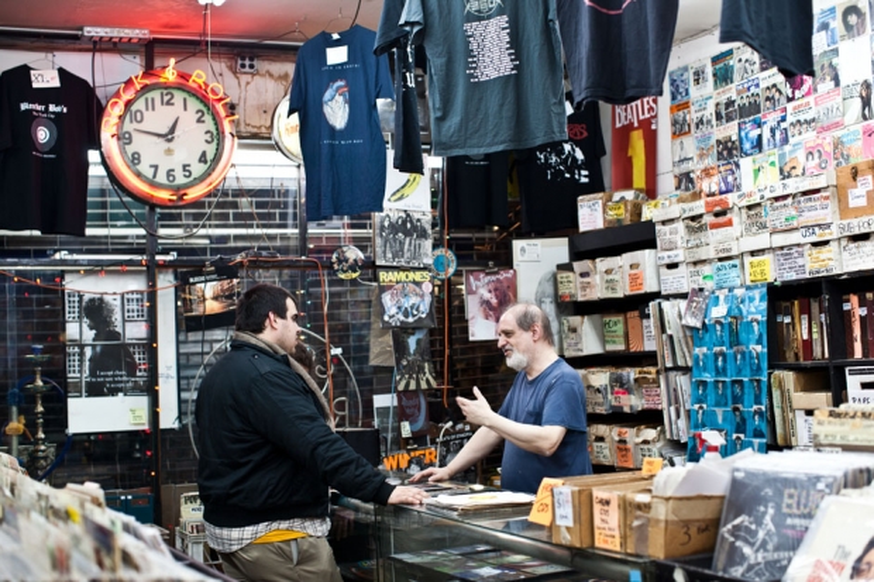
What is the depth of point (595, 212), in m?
7.469
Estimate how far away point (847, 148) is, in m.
6.008
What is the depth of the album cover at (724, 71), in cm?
705.5
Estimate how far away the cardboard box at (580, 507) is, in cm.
295.7
